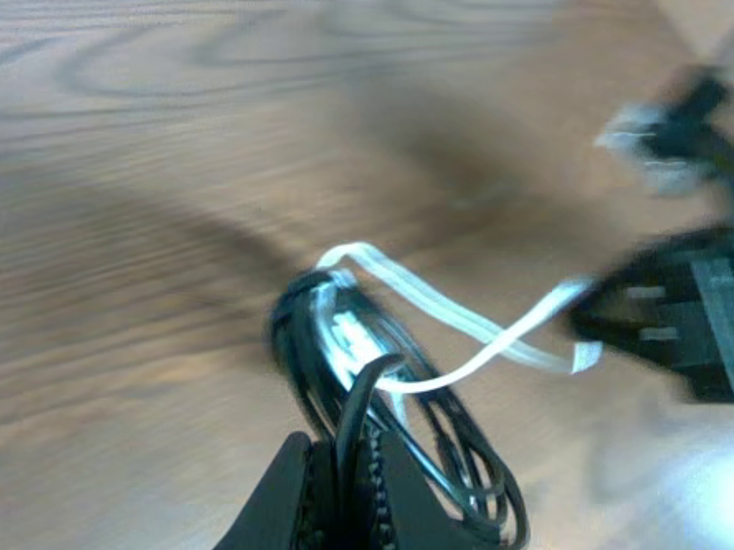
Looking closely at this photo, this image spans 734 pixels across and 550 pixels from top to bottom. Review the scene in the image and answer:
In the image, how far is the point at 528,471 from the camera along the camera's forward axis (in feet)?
1.316

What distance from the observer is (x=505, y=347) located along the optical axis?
0.438 meters

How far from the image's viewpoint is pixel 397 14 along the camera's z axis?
21.87 inches

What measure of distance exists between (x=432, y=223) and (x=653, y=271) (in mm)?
232

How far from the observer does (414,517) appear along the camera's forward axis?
2.57 inches

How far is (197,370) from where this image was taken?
340mm

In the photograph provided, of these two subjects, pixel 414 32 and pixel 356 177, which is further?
pixel 414 32

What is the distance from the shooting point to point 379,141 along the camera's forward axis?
476 mm

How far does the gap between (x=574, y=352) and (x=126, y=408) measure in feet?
1.157

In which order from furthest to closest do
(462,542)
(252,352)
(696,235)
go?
(252,352) → (696,235) → (462,542)

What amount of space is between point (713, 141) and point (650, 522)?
31.9cm

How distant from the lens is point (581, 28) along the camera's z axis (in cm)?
67.6

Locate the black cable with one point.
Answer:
(303, 347)

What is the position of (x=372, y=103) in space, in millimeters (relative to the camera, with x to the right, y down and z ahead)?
(5, -157, 491)

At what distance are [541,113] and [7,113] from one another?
48.9 centimetres

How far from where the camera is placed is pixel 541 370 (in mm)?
442

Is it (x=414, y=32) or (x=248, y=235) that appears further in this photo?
(x=414, y=32)

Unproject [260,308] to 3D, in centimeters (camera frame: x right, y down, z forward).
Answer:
(-7.5, 2.3, 37.3)
